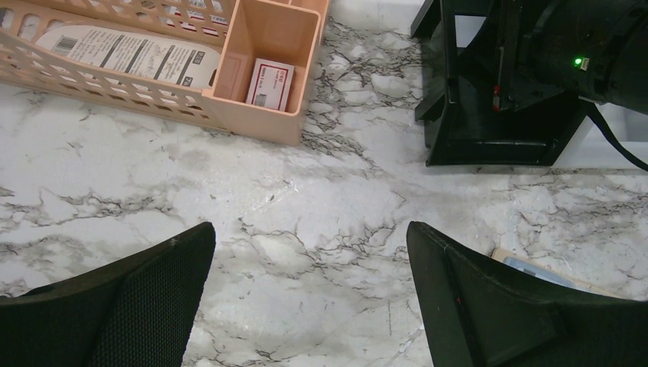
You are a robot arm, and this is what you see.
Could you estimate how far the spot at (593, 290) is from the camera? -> 31.9cm
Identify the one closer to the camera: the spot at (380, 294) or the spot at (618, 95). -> The spot at (618, 95)
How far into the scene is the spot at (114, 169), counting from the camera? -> 30.7cm
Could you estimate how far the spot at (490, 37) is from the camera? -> 26.2cm
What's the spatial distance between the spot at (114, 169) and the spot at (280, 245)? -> 17.2cm
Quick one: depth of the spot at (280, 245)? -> 30.9cm
